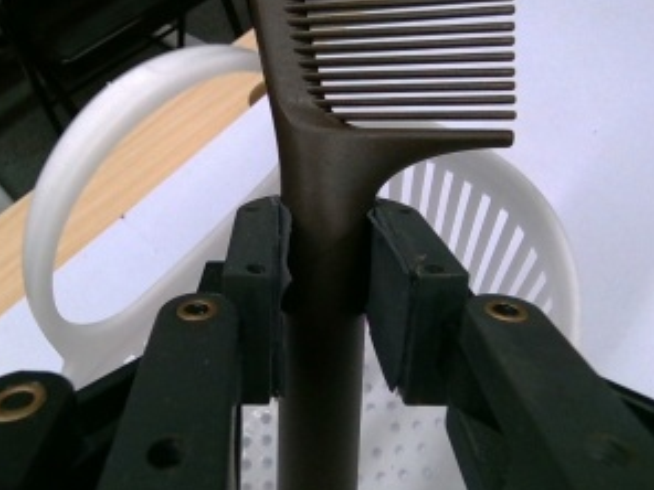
I want to know how far the spot at pixel [188, 3] is from the camera.
Answer: 91.6 cm
Determine whether the spot at pixel [542, 9] is located at a distance greater than 22 cm from the camera.
Answer: yes
Work out how far the spot at pixel [451, 332] is from the camera's viewpoint.
Answer: 8.1 cm
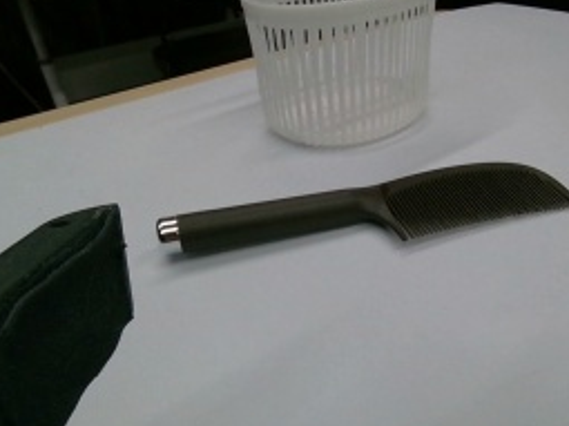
I want to know how far the spot at pixel [266, 121] is from the camera.
Answer: 35.4 cm
Determine whether the basket @ [340, 52] is located at a distance greater than 20 cm from the camera.
Answer: yes
Work out how far the comb @ [364, 210] is from the camera's viewpoint.
Answer: 24.8 cm
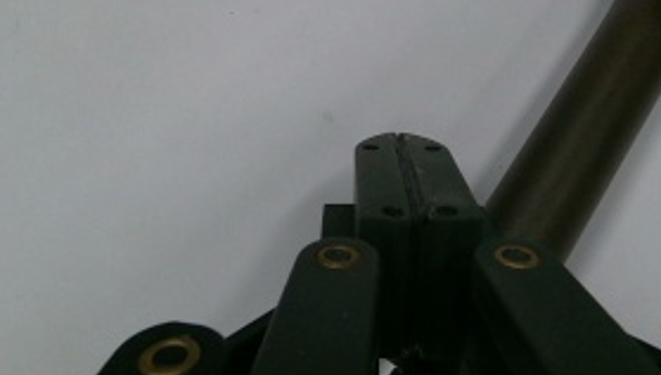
I want to know how far the spot at pixel [387, 226] is from the camera.
Answer: 8.0 cm
Determine whether the spot at pixel [292, 46] is located at a distance greater than 7.7 cm from the camera.
Answer: yes
Work out how far the dark comb @ [598, 119] is from the camera's viewpoint.
Answer: 10.7 cm
